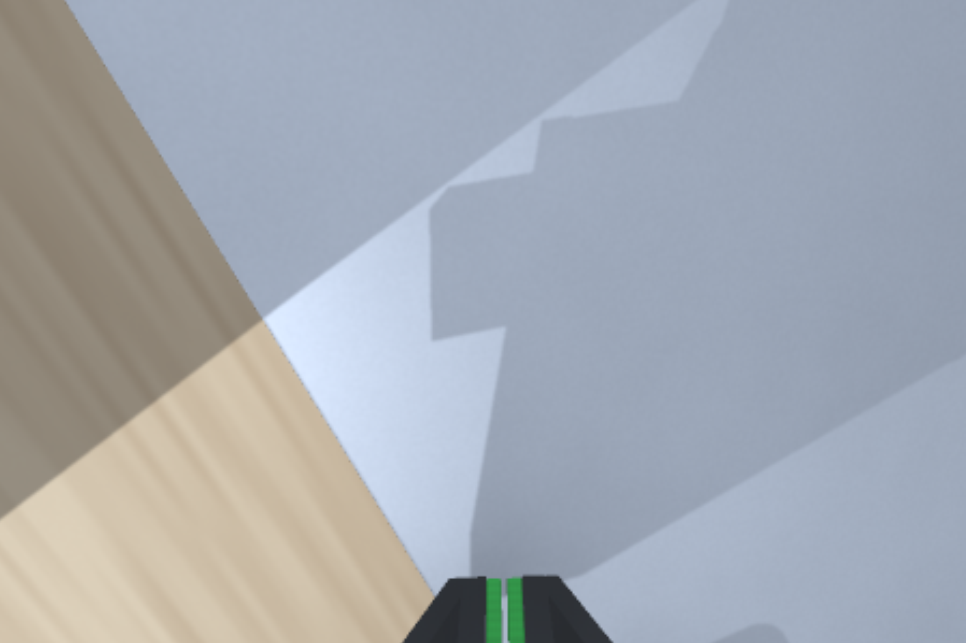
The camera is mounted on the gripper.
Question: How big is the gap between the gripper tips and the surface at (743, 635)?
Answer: 4.4 centimeters

